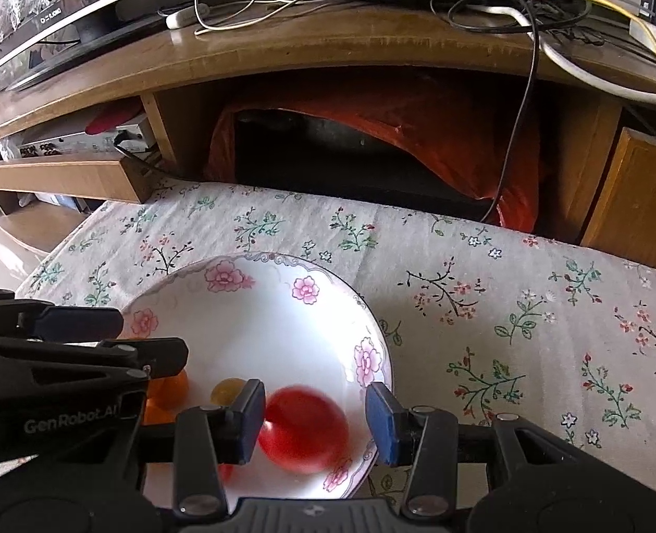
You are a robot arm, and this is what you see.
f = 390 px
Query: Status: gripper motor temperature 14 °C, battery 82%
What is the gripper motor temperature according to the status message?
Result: The gripper motor temperature is 14 °C.
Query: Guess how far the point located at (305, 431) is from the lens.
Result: 15.3cm.
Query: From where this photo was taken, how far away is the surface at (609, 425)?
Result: 15.7cm.
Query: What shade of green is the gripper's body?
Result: It isn't green; it's black.
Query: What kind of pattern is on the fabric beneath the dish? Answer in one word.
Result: Floral
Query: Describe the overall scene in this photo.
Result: A black gripper reaches in from the edges of the view over a floral-patterned cloth, where a dish holds round red, orange and yellowish items. Behind it is a wooden desk with cables and electronics on top and a reddish covering hanging in the open space below.
